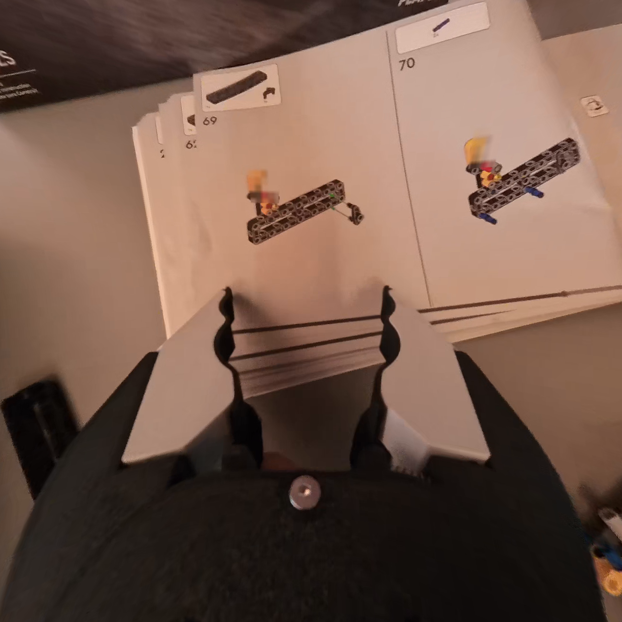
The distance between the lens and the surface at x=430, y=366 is 8.3 centimetres.
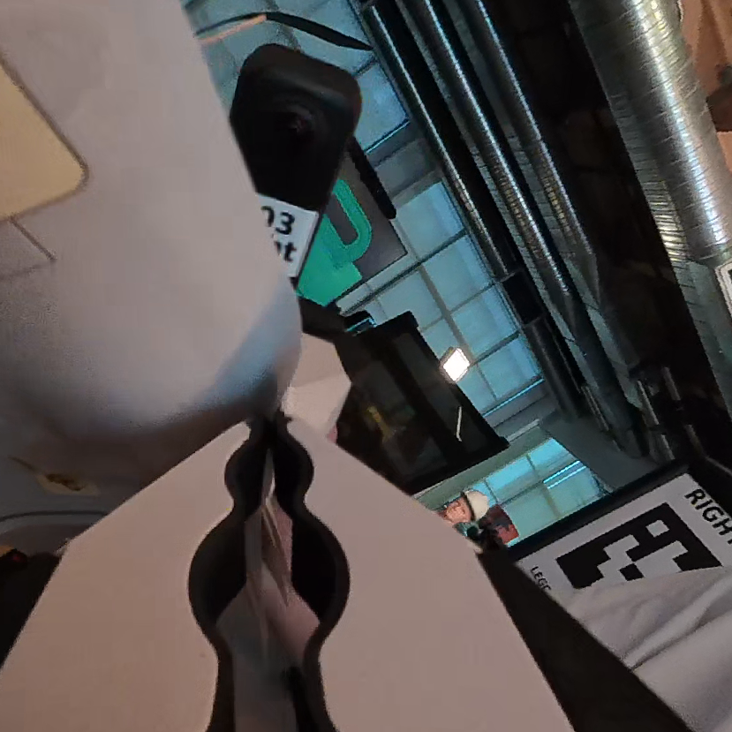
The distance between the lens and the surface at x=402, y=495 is 10.7 centimetres.
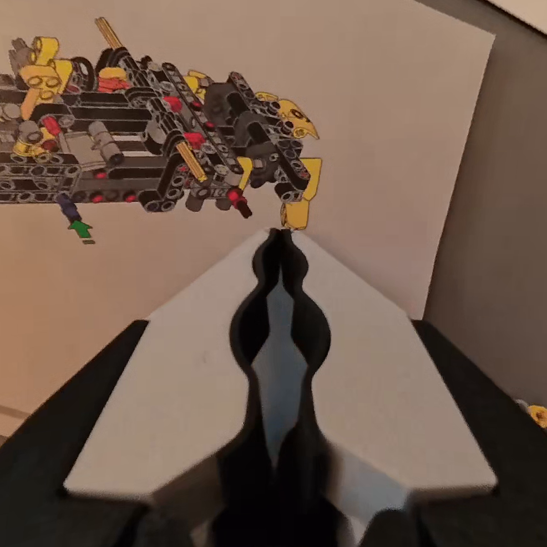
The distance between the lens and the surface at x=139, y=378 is 8.2 centimetres.
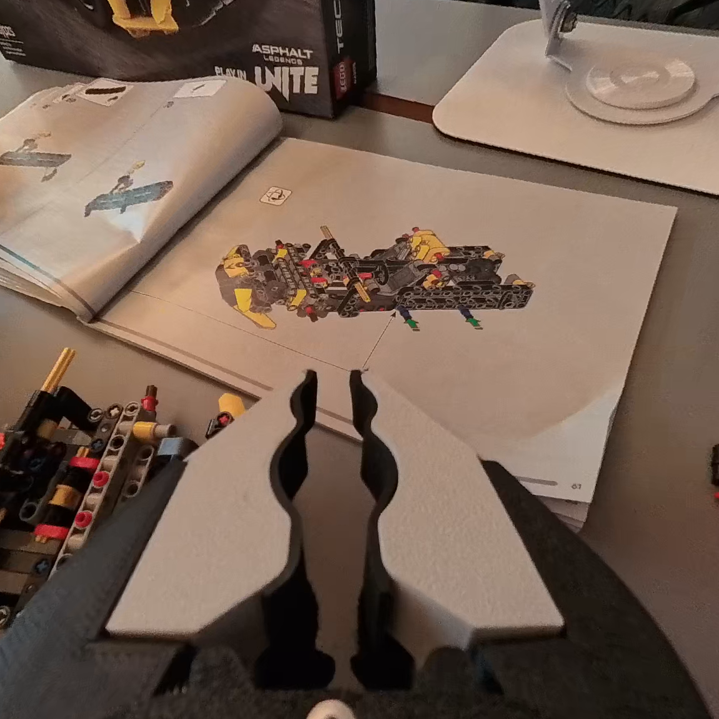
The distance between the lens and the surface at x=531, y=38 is 38.7 centimetres.
